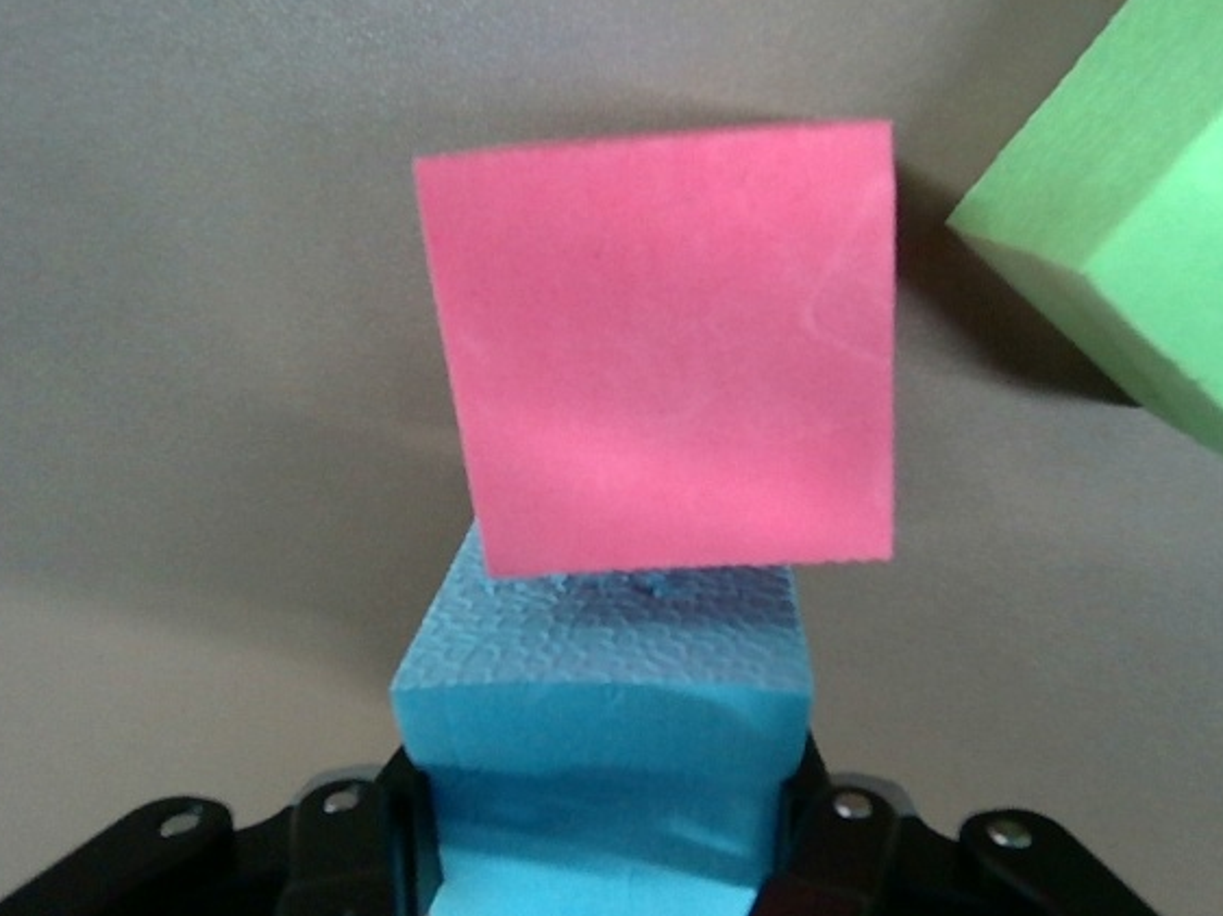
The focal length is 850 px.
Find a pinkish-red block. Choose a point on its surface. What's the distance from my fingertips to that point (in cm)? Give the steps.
Where the fingertips would meet: at (619, 754), depth ≈ 16.4 cm
Pinkish-red block: at (669, 305), depth ≈ 10.9 cm
Ahead = object depth - fingertip depth = 10.9 - 16.4 = -5.5 cm
Right of the fingertips ≈ 1.0 cm
Down from the fingertips ≈ -7.9 cm
Straight-line distance = √(ahead² + right² + down²) = √((-5.5)² + 1.0² + (-7.9)²) = 9.7 cm
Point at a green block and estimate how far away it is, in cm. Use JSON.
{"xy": [1171, 209], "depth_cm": 10.3}
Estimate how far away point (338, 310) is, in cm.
17.2
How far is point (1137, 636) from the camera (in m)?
0.191
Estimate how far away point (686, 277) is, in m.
0.108
